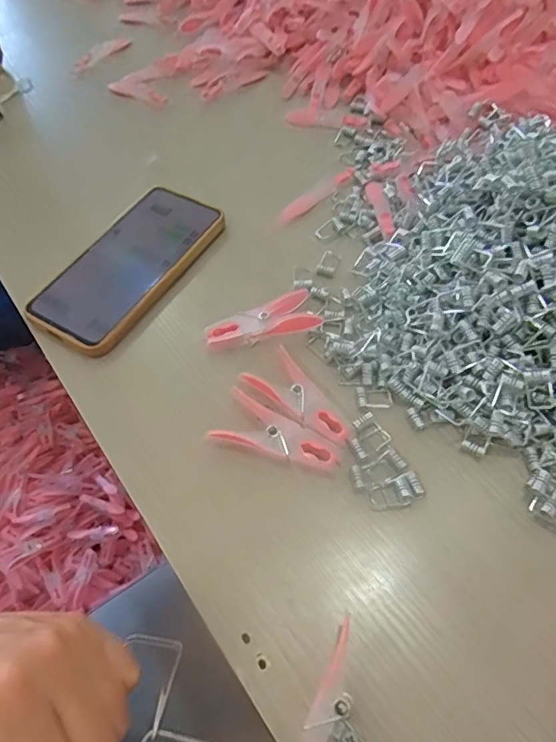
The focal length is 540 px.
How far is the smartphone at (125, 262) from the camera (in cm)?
40.2
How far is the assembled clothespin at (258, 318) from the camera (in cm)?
36.8
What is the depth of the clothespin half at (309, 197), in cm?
44.7
